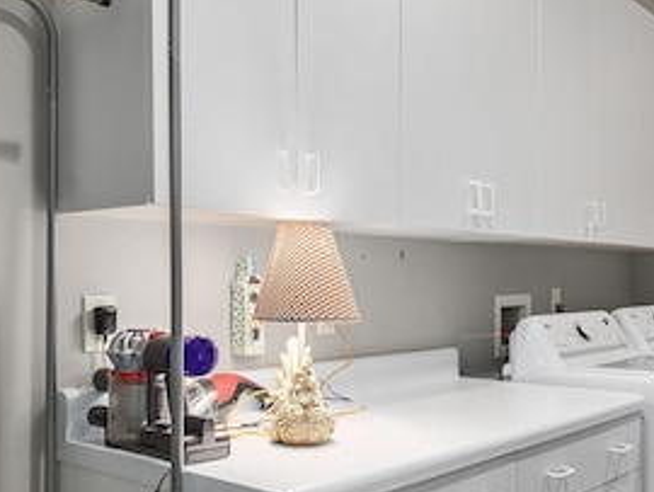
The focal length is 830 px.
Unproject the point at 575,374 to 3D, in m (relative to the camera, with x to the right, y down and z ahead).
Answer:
(0.74, 0.38, 2.42)

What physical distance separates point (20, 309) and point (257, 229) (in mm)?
609

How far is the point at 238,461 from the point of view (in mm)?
1429

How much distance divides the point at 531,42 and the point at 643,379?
100cm

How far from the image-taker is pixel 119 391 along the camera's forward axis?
1.54 m

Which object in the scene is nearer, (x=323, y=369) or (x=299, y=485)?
(x=299, y=485)

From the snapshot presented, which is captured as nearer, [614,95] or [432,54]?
[432,54]

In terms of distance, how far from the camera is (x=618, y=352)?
9.30 ft

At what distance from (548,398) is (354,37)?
3.43 ft

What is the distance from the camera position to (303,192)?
1670 mm

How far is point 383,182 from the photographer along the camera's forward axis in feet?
6.10

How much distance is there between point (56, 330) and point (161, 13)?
0.64m

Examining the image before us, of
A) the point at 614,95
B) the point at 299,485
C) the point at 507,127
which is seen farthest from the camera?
the point at 614,95

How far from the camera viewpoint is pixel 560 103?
251cm

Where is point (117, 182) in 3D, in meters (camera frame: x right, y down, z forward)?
(-0.36, -0.11, 1.47)

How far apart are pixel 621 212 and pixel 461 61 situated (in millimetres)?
1100

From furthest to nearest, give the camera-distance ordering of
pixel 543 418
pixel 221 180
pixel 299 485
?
pixel 543 418 → pixel 221 180 → pixel 299 485

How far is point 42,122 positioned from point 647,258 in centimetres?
294

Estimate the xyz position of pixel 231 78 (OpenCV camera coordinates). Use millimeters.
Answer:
(-173, -304, 1542)

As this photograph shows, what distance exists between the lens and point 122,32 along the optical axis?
4.88ft

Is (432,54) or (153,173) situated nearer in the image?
(153,173)

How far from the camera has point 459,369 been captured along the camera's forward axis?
2.62 m

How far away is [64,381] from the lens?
165 cm
